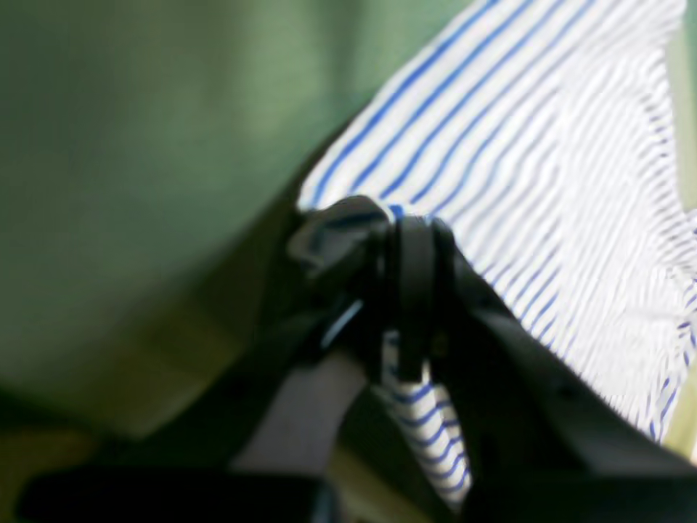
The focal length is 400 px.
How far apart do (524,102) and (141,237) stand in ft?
0.864

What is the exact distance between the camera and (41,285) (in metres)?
0.147

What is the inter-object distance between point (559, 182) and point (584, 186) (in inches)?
1.80

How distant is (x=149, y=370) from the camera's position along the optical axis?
167mm

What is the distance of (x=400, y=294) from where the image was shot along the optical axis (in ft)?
0.317

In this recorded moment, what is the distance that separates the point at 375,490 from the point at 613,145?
378mm

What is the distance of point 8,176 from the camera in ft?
0.459

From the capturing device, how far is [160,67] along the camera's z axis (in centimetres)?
15.9

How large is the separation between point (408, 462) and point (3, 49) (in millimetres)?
265

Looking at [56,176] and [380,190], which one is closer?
[56,176]

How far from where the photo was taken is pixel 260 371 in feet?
0.223

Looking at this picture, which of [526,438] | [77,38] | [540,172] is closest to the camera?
[526,438]

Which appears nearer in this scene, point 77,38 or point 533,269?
point 77,38

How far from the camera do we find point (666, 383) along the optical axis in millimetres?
503

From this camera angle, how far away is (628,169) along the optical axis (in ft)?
1.270

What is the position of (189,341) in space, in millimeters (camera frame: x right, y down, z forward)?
(-65, 33, 173)

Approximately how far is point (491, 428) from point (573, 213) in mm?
323

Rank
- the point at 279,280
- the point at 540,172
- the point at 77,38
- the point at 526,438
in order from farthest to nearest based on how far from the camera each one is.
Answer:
the point at 540,172 → the point at 279,280 → the point at 77,38 → the point at 526,438

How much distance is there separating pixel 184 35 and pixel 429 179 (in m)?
0.138

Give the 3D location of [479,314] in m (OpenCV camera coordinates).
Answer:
(0.027, 0.011, 0.078)

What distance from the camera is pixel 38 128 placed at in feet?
0.468

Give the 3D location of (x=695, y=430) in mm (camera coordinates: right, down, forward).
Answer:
(641, 314, 643)

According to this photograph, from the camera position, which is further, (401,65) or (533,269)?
(533,269)
